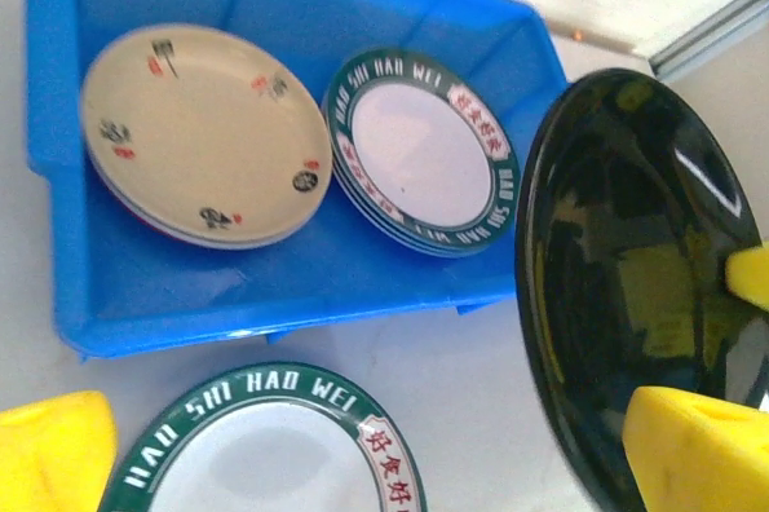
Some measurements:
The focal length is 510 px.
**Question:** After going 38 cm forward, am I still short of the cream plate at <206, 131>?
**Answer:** no

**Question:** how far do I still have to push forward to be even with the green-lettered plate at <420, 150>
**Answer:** roughly 32.4 cm

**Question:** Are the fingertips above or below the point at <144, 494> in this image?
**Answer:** above

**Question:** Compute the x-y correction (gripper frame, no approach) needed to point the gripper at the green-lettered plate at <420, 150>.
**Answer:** 4.4 cm to the right and 4.9 cm down

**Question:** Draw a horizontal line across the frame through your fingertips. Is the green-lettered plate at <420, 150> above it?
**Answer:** yes

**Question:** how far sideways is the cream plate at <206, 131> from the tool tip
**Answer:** 10.1 cm to the left

